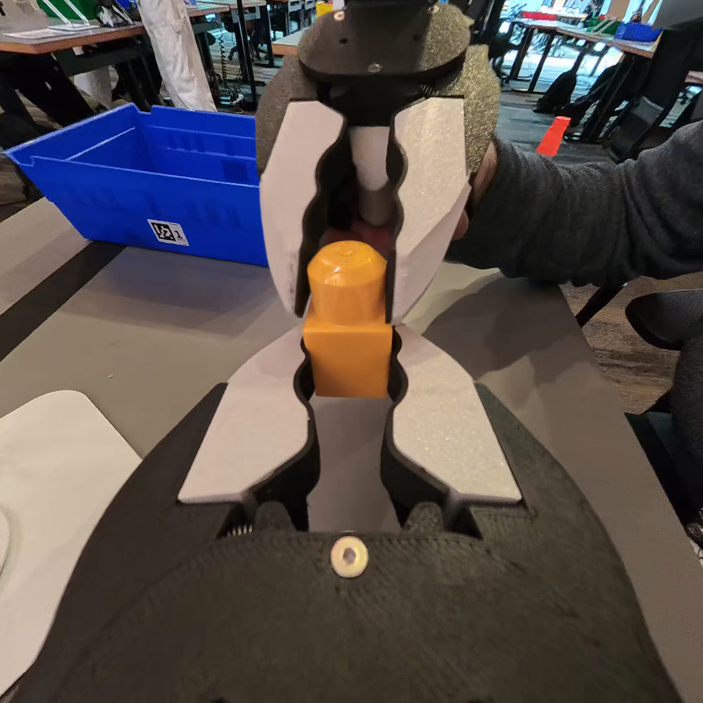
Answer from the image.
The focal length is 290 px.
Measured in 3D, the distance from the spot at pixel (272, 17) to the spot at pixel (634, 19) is 510 cm.
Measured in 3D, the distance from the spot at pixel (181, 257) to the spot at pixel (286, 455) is 39 cm.
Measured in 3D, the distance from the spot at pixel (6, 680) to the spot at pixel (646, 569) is 37 cm.
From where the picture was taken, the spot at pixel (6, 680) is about 15 cm away.
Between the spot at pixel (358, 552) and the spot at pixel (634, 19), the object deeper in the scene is the spot at pixel (634, 19).
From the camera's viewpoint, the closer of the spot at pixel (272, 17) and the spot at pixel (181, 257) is the spot at pixel (181, 257).
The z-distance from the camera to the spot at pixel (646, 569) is 20 cm.
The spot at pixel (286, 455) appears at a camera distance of 7 cm.
